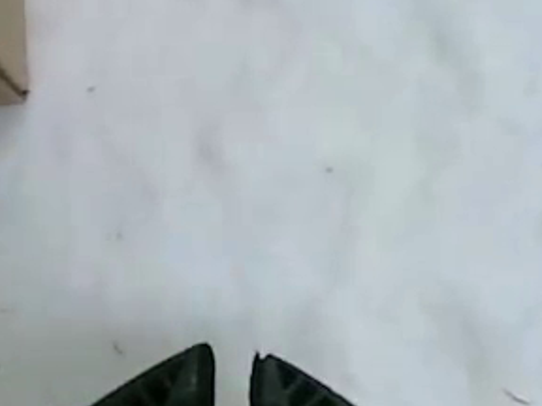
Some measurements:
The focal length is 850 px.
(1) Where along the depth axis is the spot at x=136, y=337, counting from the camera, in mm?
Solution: approx. 159mm
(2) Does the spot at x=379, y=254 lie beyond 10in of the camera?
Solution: no
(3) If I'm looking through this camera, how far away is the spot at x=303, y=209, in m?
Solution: approx. 0.164m
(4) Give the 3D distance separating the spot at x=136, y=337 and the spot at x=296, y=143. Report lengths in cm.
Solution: approx. 4.8cm
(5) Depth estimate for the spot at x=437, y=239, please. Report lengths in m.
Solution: approx. 0.162m
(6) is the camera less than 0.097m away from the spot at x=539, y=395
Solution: no
